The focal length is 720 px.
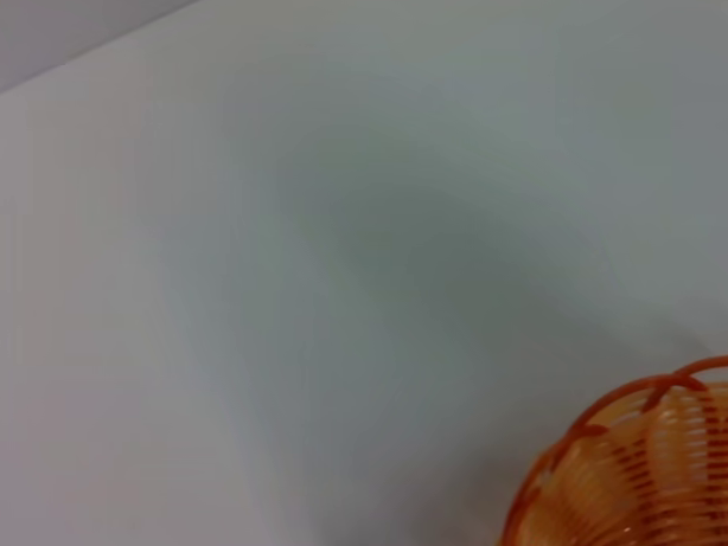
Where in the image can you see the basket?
(646,463)

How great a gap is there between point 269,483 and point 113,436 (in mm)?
50

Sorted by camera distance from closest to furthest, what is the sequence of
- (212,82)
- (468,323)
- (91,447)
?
1. (91,447)
2. (468,323)
3. (212,82)

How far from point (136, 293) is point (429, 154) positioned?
5.09 inches

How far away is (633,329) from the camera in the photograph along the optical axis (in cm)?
26.7

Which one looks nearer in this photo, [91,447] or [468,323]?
[91,447]

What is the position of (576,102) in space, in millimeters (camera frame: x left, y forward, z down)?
(-95, 327, -77)

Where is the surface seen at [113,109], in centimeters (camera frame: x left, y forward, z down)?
(10.0, 29.0, -6.5)

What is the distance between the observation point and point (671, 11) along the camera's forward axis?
1.214 ft

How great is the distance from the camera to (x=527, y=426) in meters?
0.242

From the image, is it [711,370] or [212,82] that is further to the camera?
[212,82]

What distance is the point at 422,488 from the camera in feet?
0.743

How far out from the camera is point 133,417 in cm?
22.7

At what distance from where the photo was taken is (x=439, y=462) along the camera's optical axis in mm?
232

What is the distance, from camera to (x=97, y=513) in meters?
0.211

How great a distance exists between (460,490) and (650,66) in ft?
0.752

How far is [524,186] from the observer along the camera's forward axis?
0.976 feet

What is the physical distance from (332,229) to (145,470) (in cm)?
10.8
